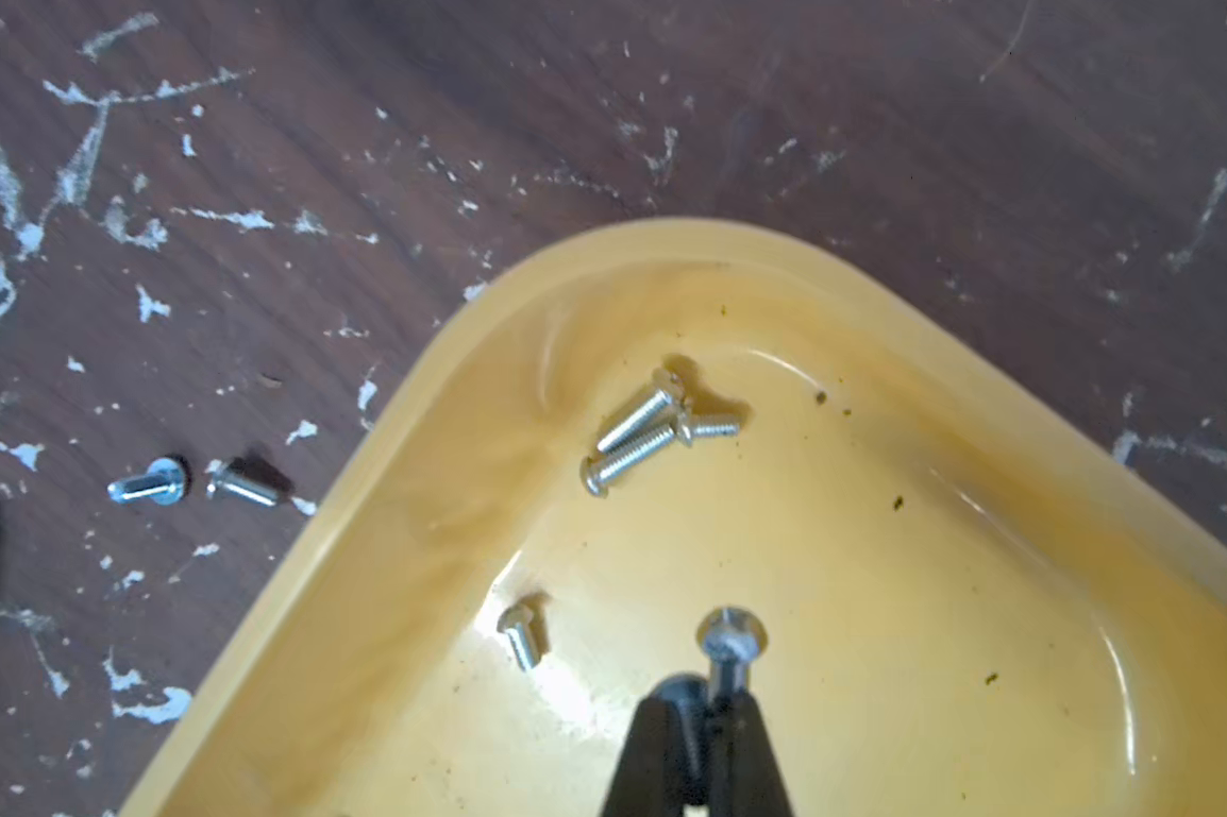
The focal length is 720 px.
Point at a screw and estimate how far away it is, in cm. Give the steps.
Pixel: (662, 392)
Edge pixels: (613, 452), (676, 376)
Size in pixels = sqrt((676 - 613)^2 + (452 - 376)^2) = 99 px
Real size: about 2.2 cm
Distance from the camera = focal length * real size / size in pixels = 720 * 2.2 / 99 = 16.0 cm
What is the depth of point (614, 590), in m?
0.169
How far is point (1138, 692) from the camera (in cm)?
14.9
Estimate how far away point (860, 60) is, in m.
0.161
